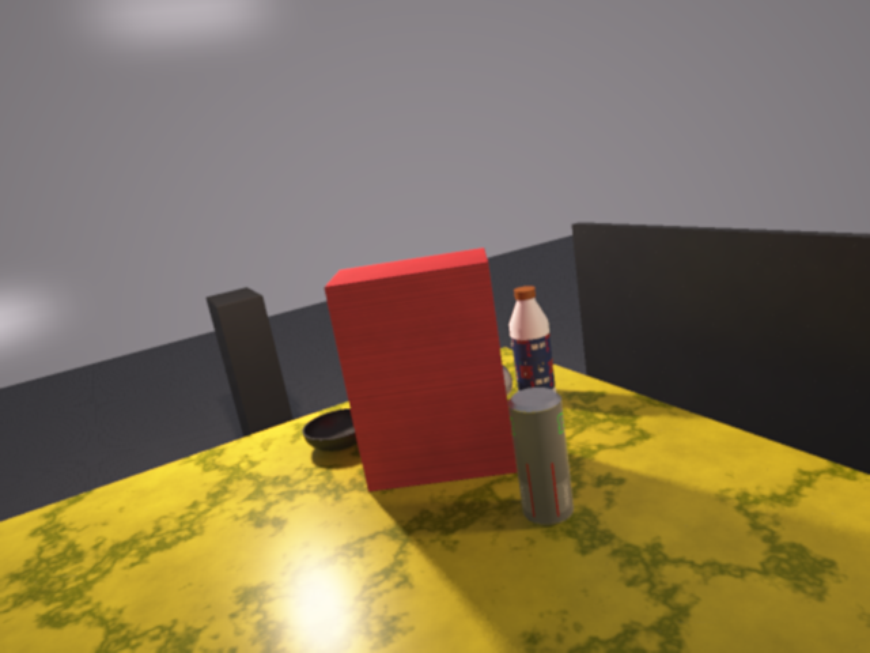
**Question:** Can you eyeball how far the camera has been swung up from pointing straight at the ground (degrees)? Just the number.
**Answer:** 74

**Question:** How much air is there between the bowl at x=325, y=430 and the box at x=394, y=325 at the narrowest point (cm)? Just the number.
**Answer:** 2.5

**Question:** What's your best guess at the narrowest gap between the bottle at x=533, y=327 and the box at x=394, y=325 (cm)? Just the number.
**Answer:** 10.5

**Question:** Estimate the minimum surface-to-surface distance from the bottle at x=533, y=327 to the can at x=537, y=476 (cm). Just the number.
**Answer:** 25.2

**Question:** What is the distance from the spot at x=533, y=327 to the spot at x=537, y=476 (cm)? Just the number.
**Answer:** 31.2

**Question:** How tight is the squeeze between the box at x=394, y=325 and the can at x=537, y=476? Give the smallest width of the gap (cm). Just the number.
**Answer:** 6.5

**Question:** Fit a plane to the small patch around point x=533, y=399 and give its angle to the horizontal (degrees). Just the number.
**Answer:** 1

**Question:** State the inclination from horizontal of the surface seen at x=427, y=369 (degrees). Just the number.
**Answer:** 90

